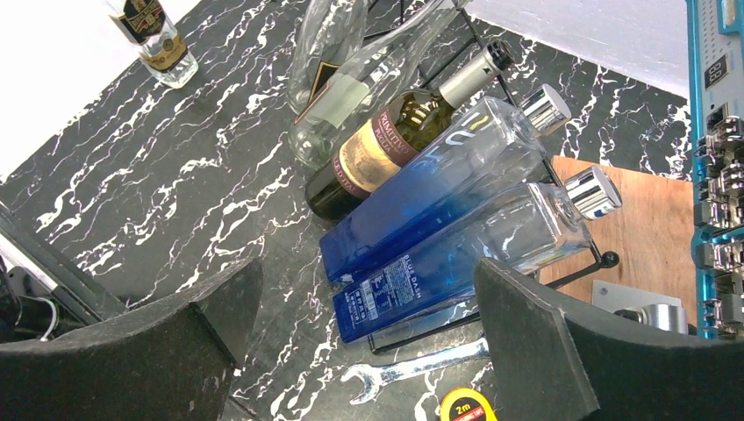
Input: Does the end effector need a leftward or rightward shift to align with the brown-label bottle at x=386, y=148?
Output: Right.
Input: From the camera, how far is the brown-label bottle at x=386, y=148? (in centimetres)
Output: Approx. 40.3 centimetres.
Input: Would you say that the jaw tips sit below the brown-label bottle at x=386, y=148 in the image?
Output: Yes.
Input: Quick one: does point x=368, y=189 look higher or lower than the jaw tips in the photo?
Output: Higher.
